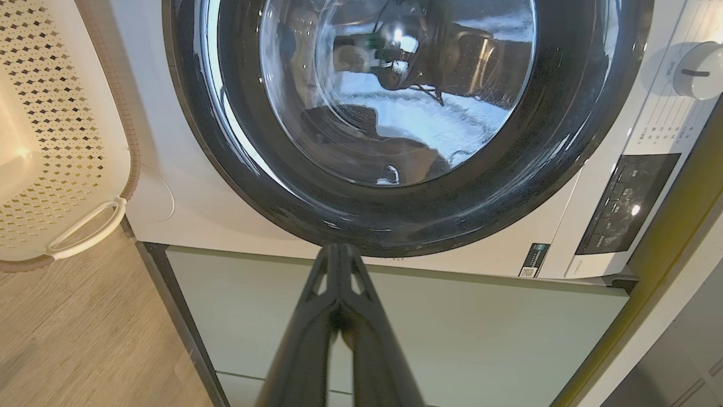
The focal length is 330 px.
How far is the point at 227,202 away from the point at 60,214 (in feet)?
0.659

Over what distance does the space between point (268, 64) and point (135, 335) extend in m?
0.595

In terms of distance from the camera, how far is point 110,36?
37.7 centimetres

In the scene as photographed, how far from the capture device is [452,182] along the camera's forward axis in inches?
15.93

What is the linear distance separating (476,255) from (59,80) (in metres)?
0.583

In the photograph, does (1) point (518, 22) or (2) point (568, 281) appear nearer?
(1) point (518, 22)

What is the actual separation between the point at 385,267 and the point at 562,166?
10.78 inches

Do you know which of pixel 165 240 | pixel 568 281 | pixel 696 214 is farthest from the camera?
pixel 165 240

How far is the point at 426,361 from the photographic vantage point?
61.5 cm

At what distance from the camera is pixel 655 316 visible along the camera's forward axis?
17.76 inches

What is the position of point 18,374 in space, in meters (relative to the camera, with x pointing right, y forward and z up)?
(-0.465, 0.384, -0.233)

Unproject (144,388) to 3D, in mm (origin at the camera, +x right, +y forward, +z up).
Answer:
(-458, 640, -394)

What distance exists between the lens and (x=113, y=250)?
0.544 meters

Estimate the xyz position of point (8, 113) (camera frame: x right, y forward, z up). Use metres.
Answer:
(-0.443, 0.360, 0.115)

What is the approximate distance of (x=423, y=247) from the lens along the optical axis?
1.330ft

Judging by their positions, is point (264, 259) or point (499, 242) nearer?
point (499, 242)

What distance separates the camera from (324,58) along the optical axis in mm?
379

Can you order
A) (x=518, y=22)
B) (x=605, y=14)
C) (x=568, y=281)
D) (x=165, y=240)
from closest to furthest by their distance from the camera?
(x=605, y=14), (x=518, y=22), (x=568, y=281), (x=165, y=240)

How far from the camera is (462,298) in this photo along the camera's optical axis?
51.4cm

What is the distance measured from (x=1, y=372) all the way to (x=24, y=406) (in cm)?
6.8

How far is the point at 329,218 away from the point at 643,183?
37.9 centimetres

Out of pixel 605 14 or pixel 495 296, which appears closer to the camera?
pixel 605 14

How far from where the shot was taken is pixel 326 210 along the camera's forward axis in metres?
0.427
